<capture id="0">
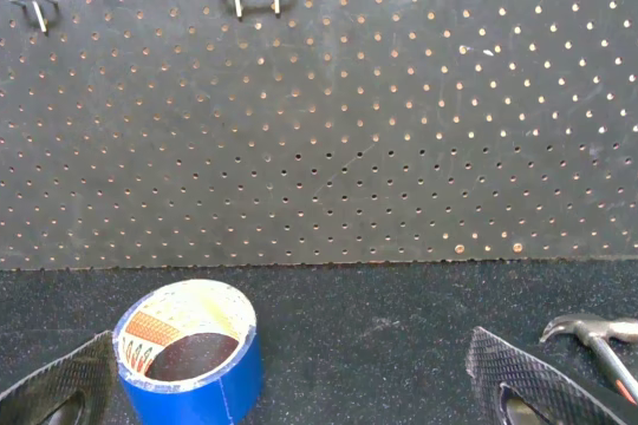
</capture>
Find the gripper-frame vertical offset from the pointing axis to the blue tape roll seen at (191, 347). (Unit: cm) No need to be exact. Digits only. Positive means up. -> -15
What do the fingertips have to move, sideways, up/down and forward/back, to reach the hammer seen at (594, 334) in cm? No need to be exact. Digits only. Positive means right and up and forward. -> 20, -12, 12
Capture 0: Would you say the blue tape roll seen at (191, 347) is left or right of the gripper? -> left
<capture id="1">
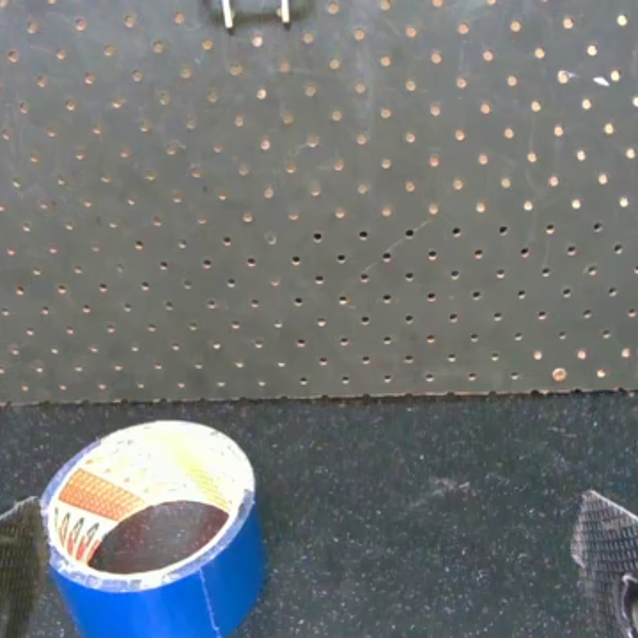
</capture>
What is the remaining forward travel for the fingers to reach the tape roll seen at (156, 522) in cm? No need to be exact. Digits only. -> 14
